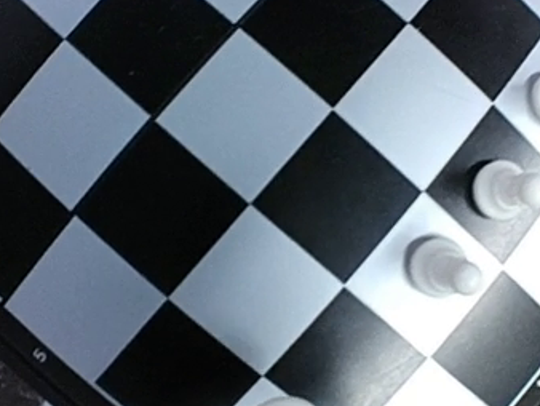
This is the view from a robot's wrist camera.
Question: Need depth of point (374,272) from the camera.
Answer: Around 0.138 meters.

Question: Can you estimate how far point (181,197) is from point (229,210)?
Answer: Around 0.012 meters.

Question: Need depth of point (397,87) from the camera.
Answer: Around 0.137 meters.

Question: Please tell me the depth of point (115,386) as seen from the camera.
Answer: Around 0.136 meters.

